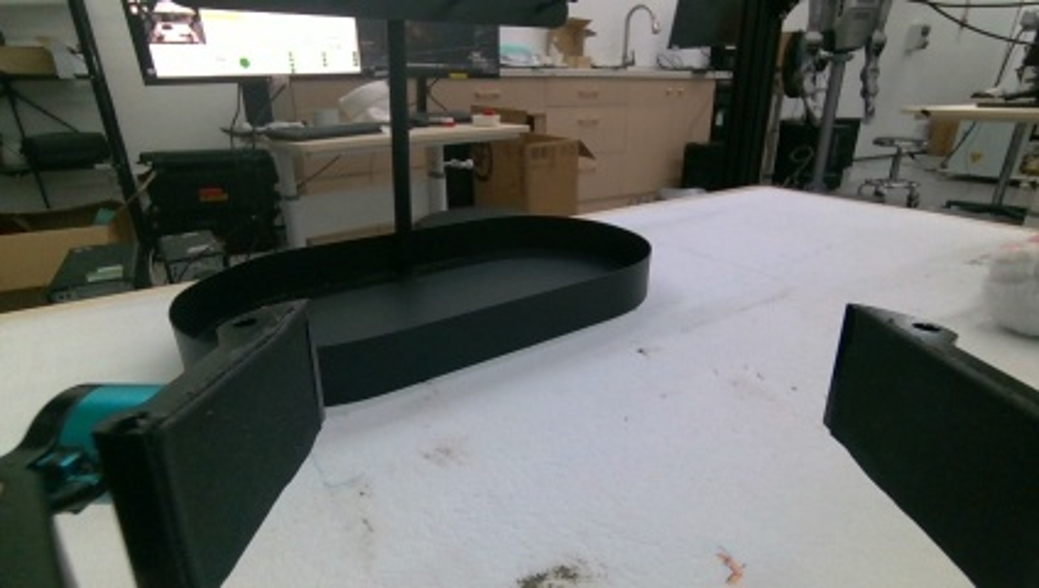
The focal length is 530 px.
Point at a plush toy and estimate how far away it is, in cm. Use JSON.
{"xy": [1010, 282], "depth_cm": 30.1}
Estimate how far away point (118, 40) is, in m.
2.317
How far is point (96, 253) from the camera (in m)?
1.426
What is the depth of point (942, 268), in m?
0.412
